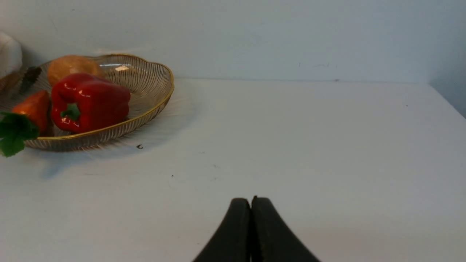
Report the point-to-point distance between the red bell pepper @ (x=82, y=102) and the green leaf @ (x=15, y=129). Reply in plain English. The red bell pepper @ (x=82, y=102) and the green leaf @ (x=15, y=129) sit about 0.070 m from each other.
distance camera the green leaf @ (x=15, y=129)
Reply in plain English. The depth at the green leaf @ (x=15, y=129) is 0.343 m.
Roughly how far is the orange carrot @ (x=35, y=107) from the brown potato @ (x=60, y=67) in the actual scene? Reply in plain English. The brown potato @ (x=60, y=67) lies at a distance from the orange carrot @ (x=35, y=107) of about 0.118 m.
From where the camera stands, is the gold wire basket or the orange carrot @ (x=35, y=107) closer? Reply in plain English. Checking the gold wire basket against the orange carrot @ (x=35, y=107), the one with less depth is the orange carrot.
